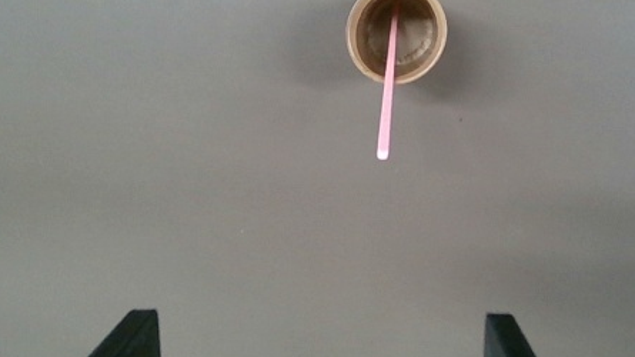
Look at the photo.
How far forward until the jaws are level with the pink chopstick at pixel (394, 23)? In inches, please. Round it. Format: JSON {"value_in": 14}
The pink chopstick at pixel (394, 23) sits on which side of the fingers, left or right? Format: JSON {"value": "right"}
